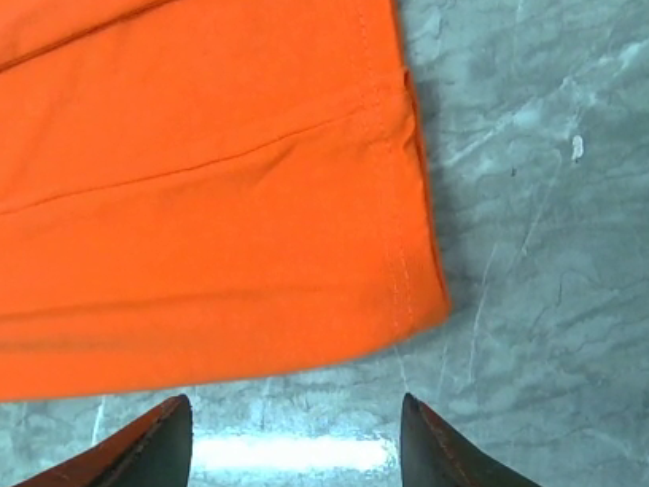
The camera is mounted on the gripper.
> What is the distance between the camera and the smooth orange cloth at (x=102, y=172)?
26.3 cm
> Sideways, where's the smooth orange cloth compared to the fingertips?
Left: 8.5 cm
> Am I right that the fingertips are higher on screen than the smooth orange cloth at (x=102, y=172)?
No
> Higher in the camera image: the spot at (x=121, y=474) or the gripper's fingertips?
The gripper's fingertips
